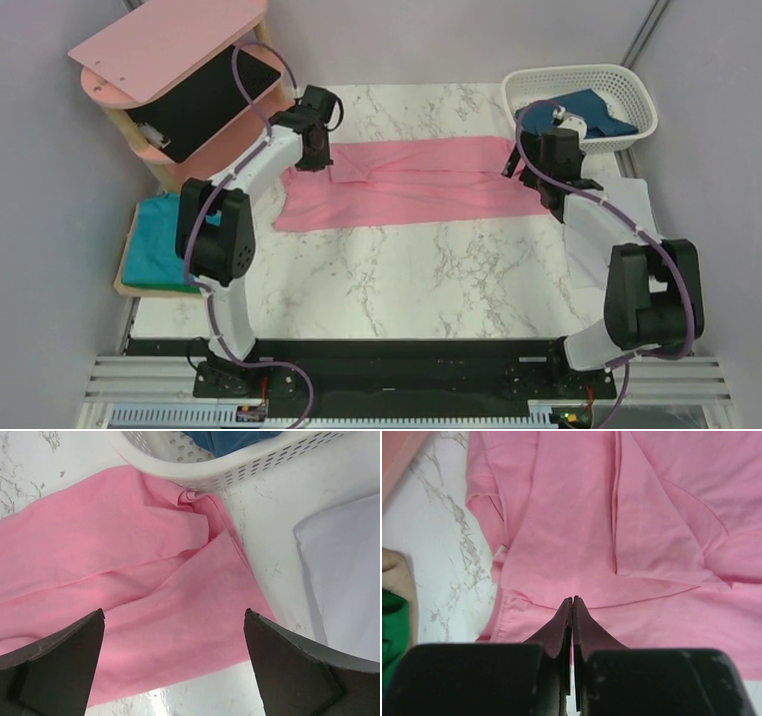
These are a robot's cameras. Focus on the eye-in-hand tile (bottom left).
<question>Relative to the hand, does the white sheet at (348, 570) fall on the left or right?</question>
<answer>Right</answer>
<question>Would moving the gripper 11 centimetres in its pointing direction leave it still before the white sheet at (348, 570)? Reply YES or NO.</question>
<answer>NO</answer>
